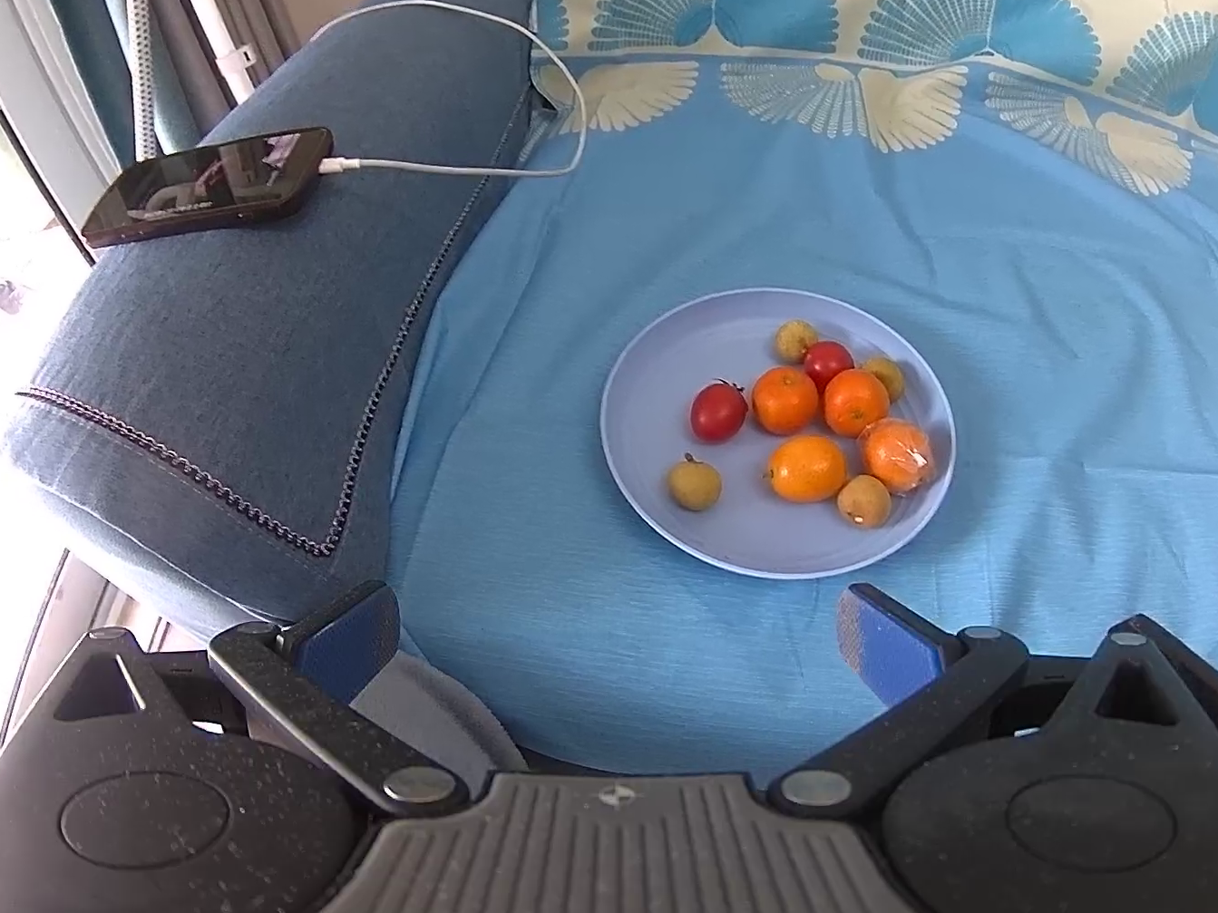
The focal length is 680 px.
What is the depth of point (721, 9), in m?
0.597
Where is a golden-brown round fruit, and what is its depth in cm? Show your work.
Position in the image: (694, 484)
Opposite edges: (674, 464), (714, 503)
Size in pixels = √((714 - 674)² + (503 - 464)²) = 56 px
Physical size ≈ 2.8 cm
Distance = focal length × physical size / size in pixels = 680 × 2.8 / 56 = 34.0 cm
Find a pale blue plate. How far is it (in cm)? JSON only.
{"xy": [719, 337], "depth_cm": 41.0}
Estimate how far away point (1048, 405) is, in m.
0.364
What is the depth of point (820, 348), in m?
0.381
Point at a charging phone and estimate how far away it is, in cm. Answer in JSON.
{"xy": [245, 181], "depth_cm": 30.9}
